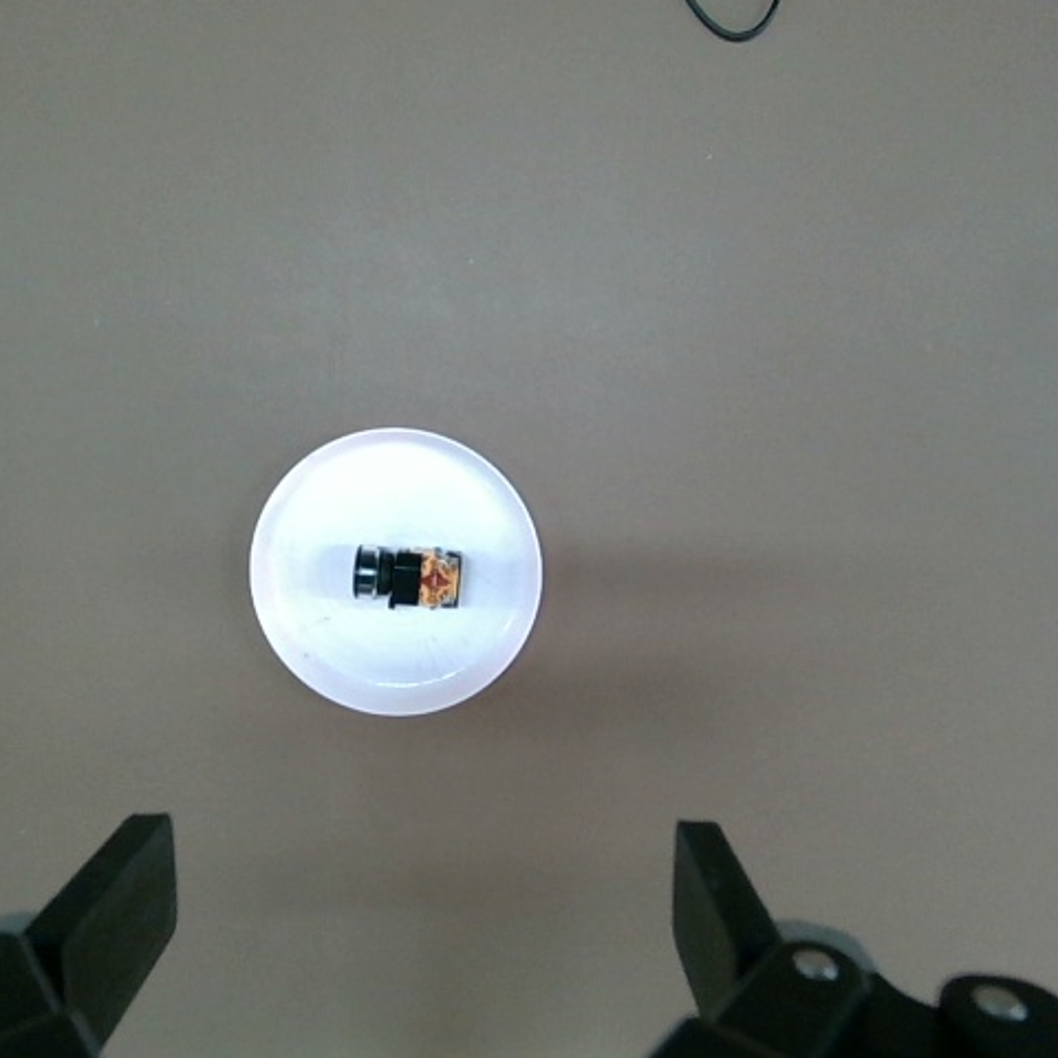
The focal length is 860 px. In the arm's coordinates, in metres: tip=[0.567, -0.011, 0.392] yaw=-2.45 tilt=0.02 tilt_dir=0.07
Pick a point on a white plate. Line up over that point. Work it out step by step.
White plate: at (382, 486)
Going straight down, the gripper lands at: (473, 560)
Error right in the picture ≈ -0.057 m
Error up in the picture ≈ 0.049 m
Picture right, in the arm's axes = (cos(yaw), sin(yaw)) = (cos(-2.45), sin(-2.45)) = (-0.770, -0.638)
Picture up, in the arm's axes = (-sin(yaw), cos(yaw)) = (0.638, -0.770)
Move = error right · picture right + error up · picture up = -0.057 · (-0.770, -0.638) + 0.049 · (0.638, -0.770) = (0.075, -0.001) m
Target = tip + move = (0.567, -0.011) + (0.075, -0.001) = (0.642, -0.012) m
Length of the move = √(0.075² + (-0.001)²) = 0.075 m
Lined up before the move (within 0.02 m)? 0.075 ≥ 0.02, so no
